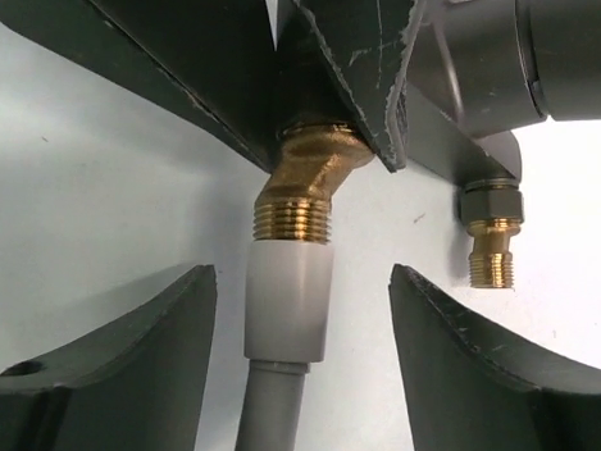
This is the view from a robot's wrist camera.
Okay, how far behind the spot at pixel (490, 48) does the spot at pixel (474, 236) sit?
71 mm.
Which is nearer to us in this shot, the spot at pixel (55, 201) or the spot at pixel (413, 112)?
The spot at pixel (55, 201).
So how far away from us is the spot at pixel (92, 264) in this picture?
142 mm.
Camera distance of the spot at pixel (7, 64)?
134 mm.
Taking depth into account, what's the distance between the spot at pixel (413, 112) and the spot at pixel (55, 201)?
121 mm.
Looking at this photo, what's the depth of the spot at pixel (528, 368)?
73 mm.
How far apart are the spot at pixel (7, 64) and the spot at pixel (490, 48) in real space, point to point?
150 mm.
